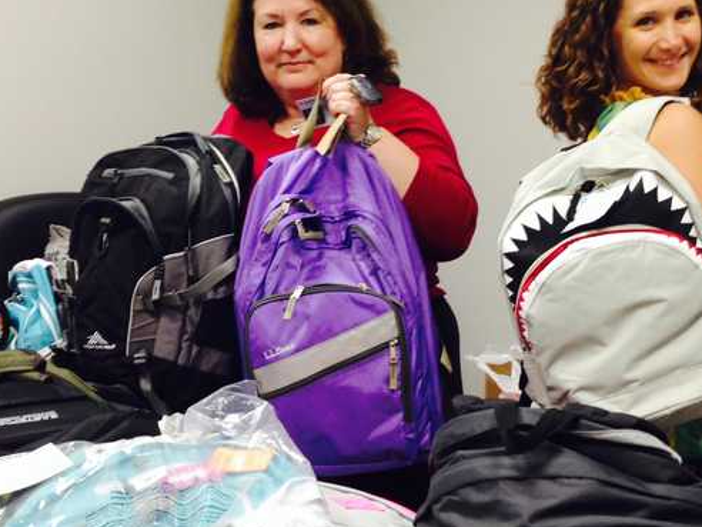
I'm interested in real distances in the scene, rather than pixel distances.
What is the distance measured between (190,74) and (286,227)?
4.32 ft

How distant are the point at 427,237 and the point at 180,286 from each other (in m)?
0.42

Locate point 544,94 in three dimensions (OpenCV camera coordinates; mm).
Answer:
(291, -253, 1310)

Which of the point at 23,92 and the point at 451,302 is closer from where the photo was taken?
the point at 23,92

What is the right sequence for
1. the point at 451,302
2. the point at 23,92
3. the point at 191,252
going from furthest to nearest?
the point at 451,302 → the point at 23,92 → the point at 191,252

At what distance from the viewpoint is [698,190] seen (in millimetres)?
1068

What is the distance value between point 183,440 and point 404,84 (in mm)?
1862

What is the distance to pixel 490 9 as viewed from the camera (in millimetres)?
2454

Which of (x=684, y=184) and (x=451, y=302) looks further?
(x=451, y=302)

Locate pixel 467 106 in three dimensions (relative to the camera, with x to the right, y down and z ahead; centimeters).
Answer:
(34, -46, 258)

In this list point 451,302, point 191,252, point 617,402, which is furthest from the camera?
point 451,302

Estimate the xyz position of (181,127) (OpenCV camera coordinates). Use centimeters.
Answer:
(-48, -39, 251)

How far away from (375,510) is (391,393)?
24 cm

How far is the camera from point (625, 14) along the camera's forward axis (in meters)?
1.21

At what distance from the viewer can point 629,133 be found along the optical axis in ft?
3.50

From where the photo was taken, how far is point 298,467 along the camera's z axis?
102 cm

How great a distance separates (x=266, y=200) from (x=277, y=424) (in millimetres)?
398

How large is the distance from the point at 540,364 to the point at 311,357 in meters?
0.36

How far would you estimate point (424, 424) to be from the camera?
1.27 m

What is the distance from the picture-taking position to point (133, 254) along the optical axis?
1484 mm

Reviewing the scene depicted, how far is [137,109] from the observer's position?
93.5 inches

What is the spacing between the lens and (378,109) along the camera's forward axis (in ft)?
5.03

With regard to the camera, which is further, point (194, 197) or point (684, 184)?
point (194, 197)
